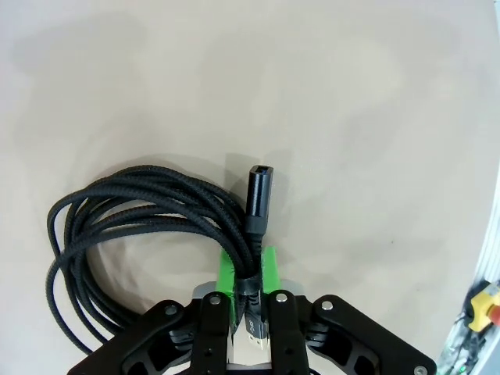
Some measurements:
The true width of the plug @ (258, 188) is 1.0 centimeters.
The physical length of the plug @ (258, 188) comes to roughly 3.8 centimeters.
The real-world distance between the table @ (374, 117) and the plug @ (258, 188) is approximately 8.1 centimeters.
